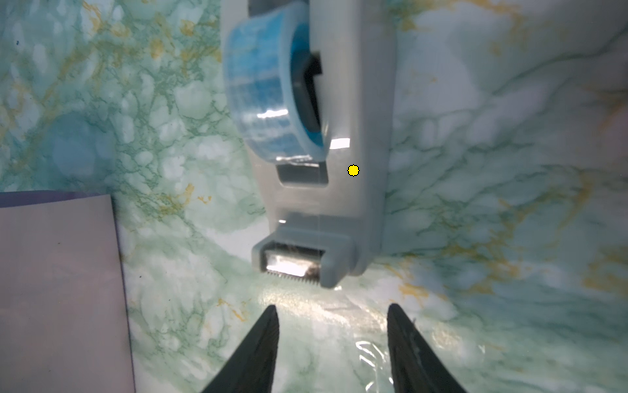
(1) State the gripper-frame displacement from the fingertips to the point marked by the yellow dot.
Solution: right: 0.9 cm / up: 5.9 cm / forward: 1.0 cm
